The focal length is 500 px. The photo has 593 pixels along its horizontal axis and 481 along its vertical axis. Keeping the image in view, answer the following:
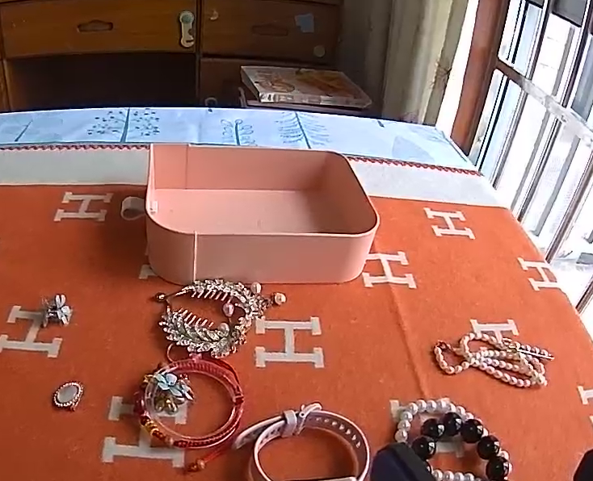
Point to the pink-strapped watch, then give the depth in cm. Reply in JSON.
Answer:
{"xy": [309, 461], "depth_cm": 26.2}

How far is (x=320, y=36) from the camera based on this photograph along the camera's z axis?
117.1cm

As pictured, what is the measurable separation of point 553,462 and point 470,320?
131mm

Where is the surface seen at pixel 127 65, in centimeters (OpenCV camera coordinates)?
(-44.6, -50.0, 127.3)

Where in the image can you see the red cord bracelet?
(186,406)

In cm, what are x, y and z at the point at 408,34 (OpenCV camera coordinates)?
(21.2, -35.9, 81.0)

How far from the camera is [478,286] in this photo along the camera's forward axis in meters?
0.415

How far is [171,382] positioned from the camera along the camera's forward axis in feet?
0.899

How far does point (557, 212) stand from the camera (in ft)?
2.781

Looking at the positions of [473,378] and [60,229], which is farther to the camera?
[60,229]

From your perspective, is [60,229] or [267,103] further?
[267,103]

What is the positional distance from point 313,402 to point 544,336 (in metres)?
0.221

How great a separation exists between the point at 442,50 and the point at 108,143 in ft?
1.849

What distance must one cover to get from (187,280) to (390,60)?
708mm

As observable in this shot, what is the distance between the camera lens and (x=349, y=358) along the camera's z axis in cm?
32.8

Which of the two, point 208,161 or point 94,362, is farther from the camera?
point 208,161

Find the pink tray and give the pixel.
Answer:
(257,224)

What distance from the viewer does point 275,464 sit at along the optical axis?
25.6cm

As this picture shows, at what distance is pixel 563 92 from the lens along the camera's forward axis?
767 mm

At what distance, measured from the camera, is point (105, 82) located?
1300mm
